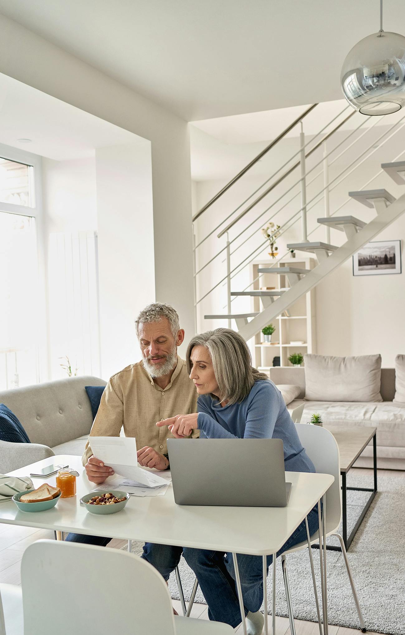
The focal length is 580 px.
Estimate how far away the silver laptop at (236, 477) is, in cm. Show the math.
Edge pixels: (172, 483), (291, 483)
Actual size: about 31.6 cm
Size in pixels = 291 - 172 = 119 px
Distance = focal length * actual size / size in pixels = 580 * 31.6 / 119 = 154.0 cm
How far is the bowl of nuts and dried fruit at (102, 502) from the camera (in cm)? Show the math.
Edge pixels: (80, 499), (128, 499)
Actual size: about 13.4 cm
Size in pixels = 128 - 80 = 48 px
Distance = focal length * actual size / size in pixels = 580 * 13.4 / 48 = 161.9 cm
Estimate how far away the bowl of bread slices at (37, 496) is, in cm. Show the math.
Edge pixels: (17, 507), (60, 491)
Actual size: about 13.0 cm
Size in pixels = sqrt((60 - 17)^2 + (507 - 491)^2) = 46 px
Distance = focal length * actual size / size in pixels = 580 * 13.0 / 46 = 163.9 cm
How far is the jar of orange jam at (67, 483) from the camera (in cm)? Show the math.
Edge pixels: (67, 468), (67, 497)
Actual size: about 8.9 cm
Size in pixels = 497 - 468 = 29 px
Distance = focal length * actual size / size in pixels = 580 * 8.9 / 29 = 178.0 cm
